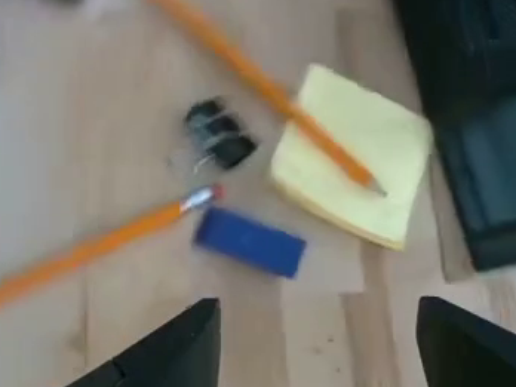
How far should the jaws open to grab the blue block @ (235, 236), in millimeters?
It's about 19 millimeters across.
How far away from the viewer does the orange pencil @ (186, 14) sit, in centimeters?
It's roughly 23.7 centimeters from the lens.
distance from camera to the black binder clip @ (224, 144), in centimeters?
That's 22.4 centimeters.
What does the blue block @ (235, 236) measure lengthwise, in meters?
0.048 meters or so.
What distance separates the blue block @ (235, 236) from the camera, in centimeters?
Around 22.0 centimeters.
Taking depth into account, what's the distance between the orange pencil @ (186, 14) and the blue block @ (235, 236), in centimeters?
approx 11.4 centimeters
